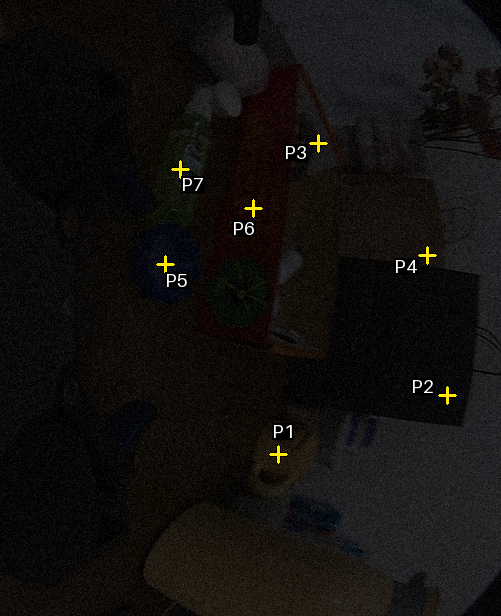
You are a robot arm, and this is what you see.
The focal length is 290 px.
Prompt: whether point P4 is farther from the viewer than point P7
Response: Yes.

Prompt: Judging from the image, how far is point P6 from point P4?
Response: 40.9 centimeters.

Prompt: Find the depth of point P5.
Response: 19.0 centimeters.

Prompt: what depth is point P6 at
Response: 23.8 centimeters.

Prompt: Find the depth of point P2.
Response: 33.7 centimeters.

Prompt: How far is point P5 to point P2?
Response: 45.7 centimeters.

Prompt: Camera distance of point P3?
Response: 38.4 centimeters.

